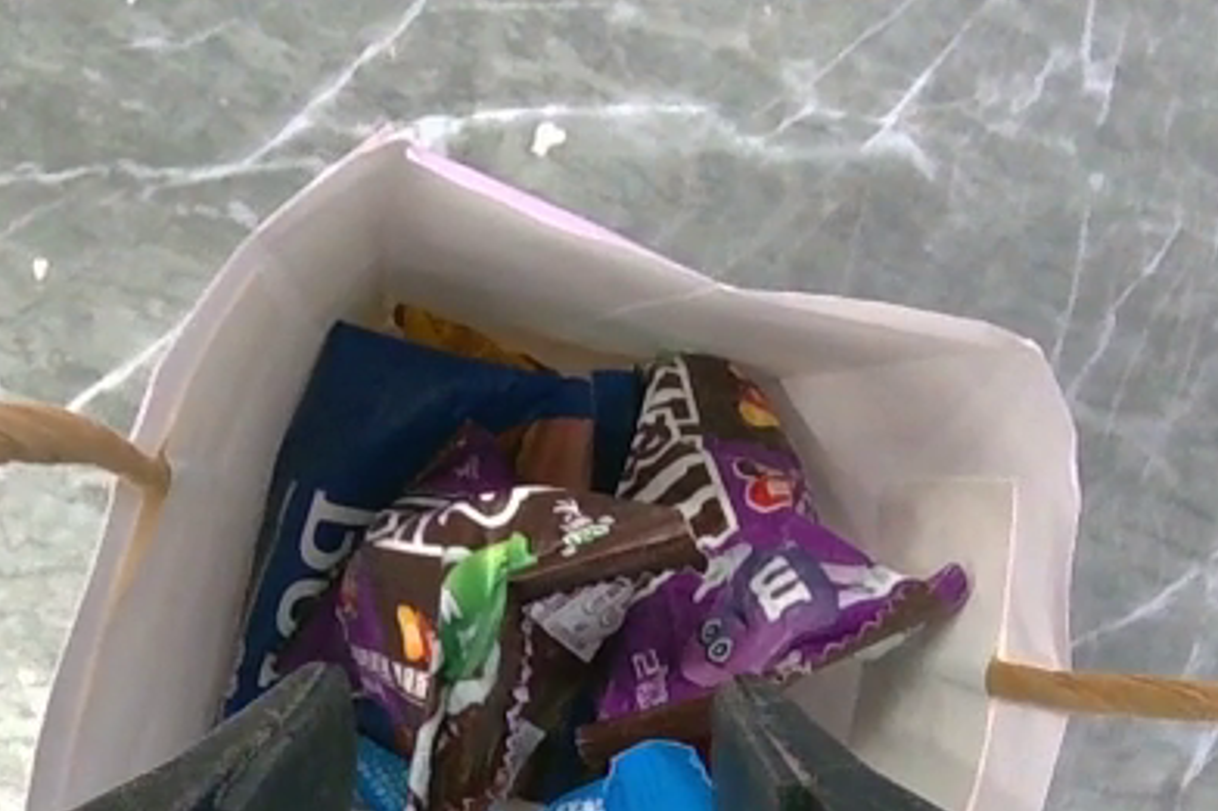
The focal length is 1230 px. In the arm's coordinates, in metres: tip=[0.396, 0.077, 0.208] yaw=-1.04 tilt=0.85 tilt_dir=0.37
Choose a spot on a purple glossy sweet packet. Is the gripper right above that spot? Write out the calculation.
Purple glossy sweet packet: pixel (787, 598)
Going straight down, the gripper lands at: (533, 658)
Gap right in the image ≈ 0.038 m
Gap up in the image ≈ 0.007 m
Image right, in the arm's axes = (cos(yaw), sin(yaw)) = (cos(-1.04), sin(-1.04)) = (0.506, -0.862)
Image up, in the arm's axes = (-sin(yaw), cos(yaw)) = (0.862, 0.506)
Move = gap right × image right + gap up × image up = 0.038 × (0.506, -0.862) + 0.007 × (0.862, 0.506) = (0.025, -0.029) m
Goal = tip + move = (0.396, 0.077) + (0.025, -0.029) = (0.421, 0.048) m
Length of the move = √(0.025² + (-0.029)²) = 0.038 m
Lined up (within 0.02 m)? 0.038 ≥ 0.02, so no
